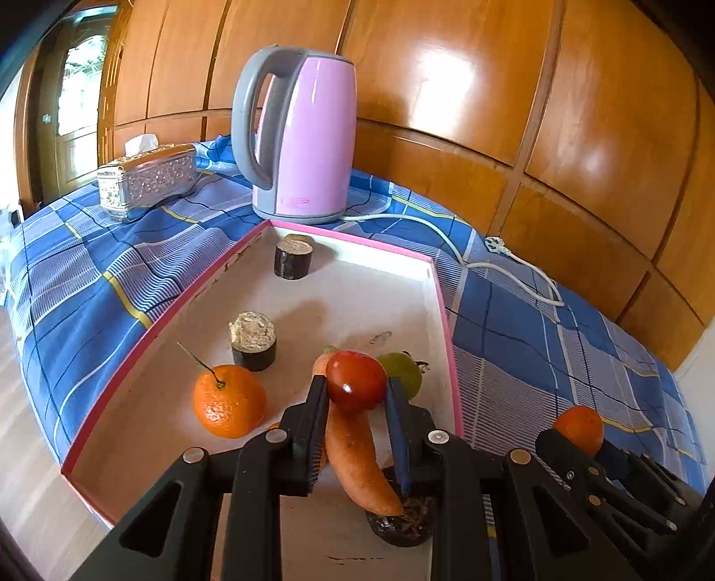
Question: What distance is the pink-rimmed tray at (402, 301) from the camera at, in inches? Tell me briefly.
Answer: Along the camera's viewing axis, the pink-rimmed tray at (402, 301) is 10.2 in out.

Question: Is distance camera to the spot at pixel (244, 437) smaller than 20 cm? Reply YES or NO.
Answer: YES.

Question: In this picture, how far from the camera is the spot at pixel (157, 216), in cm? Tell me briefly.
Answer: The distance from the camera to the spot at pixel (157, 216) is 31.9 cm.

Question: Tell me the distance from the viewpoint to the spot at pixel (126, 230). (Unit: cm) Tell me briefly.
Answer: In camera coordinates, the spot at pixel (126, 230) has a depth of 29.0 cm.

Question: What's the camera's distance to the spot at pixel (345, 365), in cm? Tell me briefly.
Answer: The spot at pixel (345, 365) has a depth from the camera of 11.5 cm.

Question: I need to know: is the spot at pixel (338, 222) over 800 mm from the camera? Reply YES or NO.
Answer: NO.

